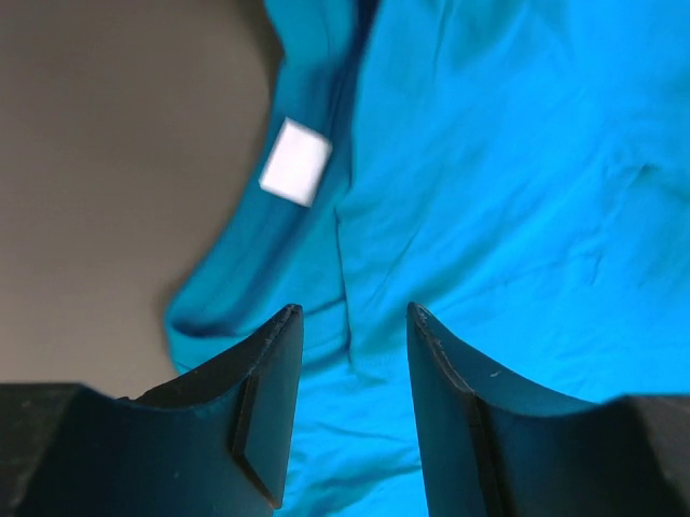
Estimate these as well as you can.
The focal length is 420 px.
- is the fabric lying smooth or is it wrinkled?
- it's wrinkled, with creases and folds running across it.
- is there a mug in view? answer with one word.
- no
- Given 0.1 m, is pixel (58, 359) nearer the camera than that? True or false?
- False
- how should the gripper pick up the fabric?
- pinch a raised fold gently and lift slowly
